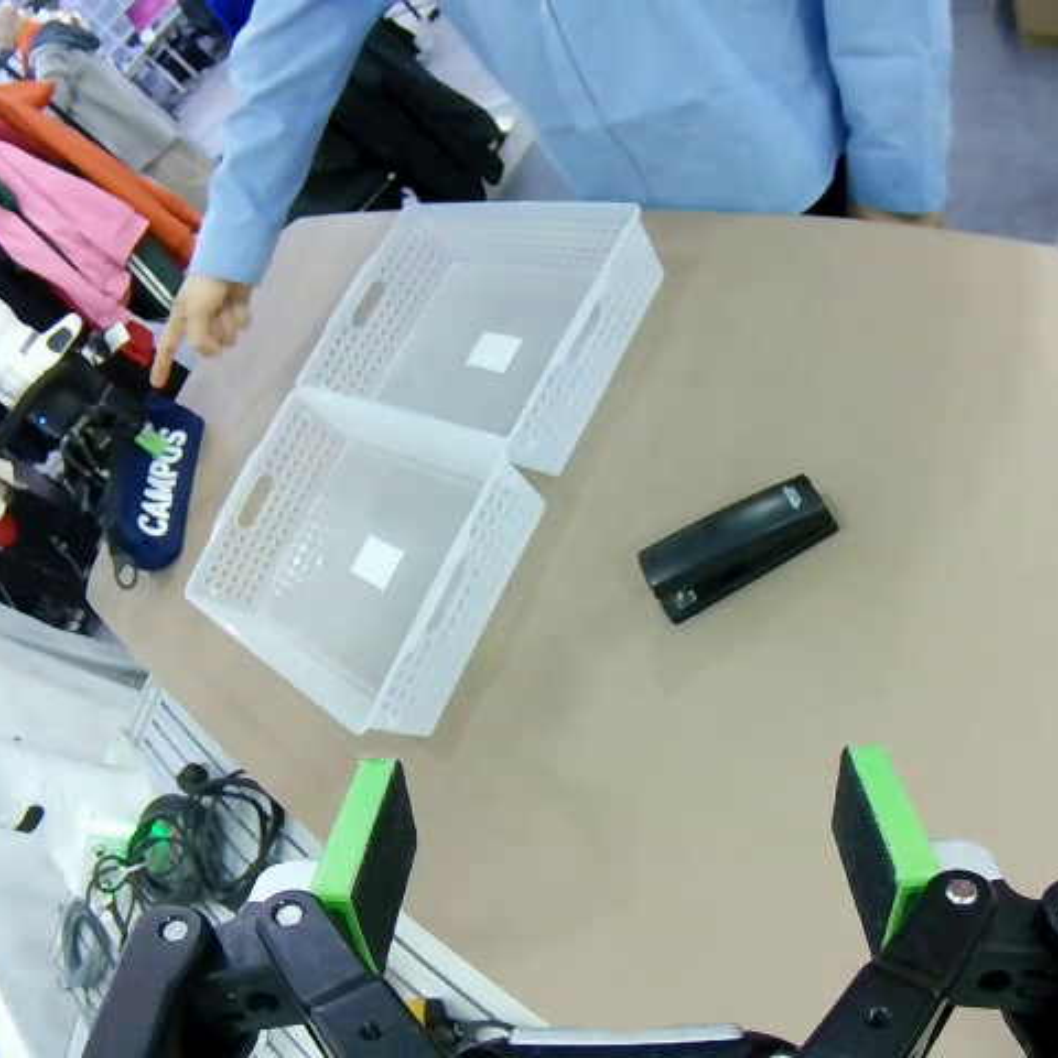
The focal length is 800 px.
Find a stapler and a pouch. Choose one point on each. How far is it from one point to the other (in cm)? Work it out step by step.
Stapler: at (739, 547), depth ~ 45.6 cm
Pouch: at (150, 486), depth ~ 81.9 cm
Difference across the image ~ 61.0 cm
Depth difference = 81.9 - 45.6 = 36.3 cm
Straight-line distance = sqrt(difference across the image**2 + depth difference**2) = sqrt(61.0**2 + 36.3**2) = 71.0 cm
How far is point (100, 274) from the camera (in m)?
1.56
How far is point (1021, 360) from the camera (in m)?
0.45
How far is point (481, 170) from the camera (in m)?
2.25
